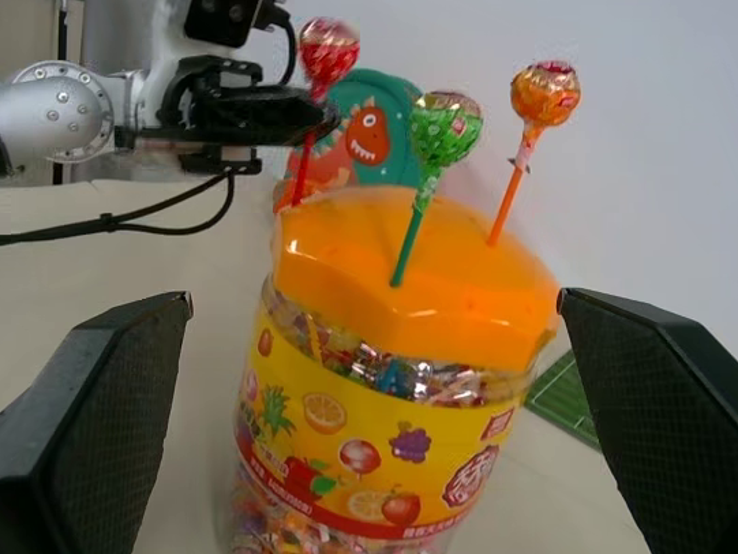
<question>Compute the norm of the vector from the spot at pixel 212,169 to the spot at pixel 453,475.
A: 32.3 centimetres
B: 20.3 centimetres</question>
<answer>B: 20.3 centimetres</answer>
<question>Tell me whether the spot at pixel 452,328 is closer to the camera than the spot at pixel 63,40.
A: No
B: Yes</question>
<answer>B: Yes</answer>
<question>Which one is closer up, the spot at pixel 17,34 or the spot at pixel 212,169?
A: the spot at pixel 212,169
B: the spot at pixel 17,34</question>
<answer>A: the spot at pixel 212,169</answer>
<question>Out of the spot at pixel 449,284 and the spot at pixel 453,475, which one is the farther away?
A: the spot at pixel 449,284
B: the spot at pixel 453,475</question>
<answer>B: the spot at pixel 453,475</answer>
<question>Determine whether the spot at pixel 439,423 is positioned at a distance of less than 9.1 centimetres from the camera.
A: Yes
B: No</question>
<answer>B: No</answer>
